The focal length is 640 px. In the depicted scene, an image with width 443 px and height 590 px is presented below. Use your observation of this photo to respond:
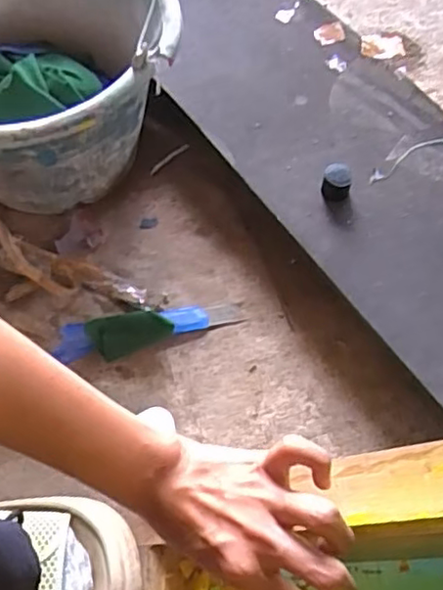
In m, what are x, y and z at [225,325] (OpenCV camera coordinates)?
(0.004, 0.027, 0.554)

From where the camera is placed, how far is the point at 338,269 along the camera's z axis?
20.68 inches

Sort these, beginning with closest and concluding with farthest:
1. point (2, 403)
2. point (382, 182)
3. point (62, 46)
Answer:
1. point (2, 403)
2. point (382, 182)
3. point (62, 46)

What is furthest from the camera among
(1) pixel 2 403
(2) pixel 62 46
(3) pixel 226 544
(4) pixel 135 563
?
(2) pixel 62 46

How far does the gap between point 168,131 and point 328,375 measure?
305mm

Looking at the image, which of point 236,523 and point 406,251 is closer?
point 236,523

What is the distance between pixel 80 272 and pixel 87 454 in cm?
27.1

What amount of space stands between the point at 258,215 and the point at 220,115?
0.099m

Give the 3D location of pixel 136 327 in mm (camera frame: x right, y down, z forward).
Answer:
(-71, 27, 535)

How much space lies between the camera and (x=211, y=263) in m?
0.587

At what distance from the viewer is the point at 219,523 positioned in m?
0.336

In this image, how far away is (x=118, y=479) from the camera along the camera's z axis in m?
0.342

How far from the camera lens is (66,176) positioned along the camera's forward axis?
1.819 ft

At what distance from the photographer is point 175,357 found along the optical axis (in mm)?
540

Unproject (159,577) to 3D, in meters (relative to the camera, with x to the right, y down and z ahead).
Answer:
(-0.040, 0.186, 0.419)

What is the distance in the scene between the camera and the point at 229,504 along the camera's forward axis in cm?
33.9

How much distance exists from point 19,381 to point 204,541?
0.426 feet

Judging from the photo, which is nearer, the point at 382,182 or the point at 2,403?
the point at 2,403

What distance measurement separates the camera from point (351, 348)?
1.778 ft

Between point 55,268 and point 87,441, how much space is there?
0.280m

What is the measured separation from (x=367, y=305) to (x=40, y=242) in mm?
304

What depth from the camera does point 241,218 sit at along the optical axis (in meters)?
0.611

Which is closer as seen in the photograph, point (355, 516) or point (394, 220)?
point (355, 516)
